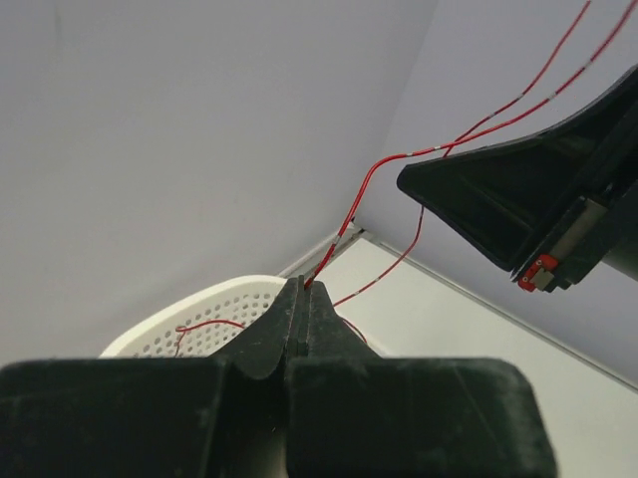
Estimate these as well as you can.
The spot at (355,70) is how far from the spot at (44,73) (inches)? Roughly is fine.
14 in
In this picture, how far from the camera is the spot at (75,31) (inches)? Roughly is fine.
8 in
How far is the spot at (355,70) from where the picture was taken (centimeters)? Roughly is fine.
46 cm
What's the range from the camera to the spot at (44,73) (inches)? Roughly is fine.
8 in
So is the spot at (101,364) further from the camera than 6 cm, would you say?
no
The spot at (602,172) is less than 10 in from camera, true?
yes
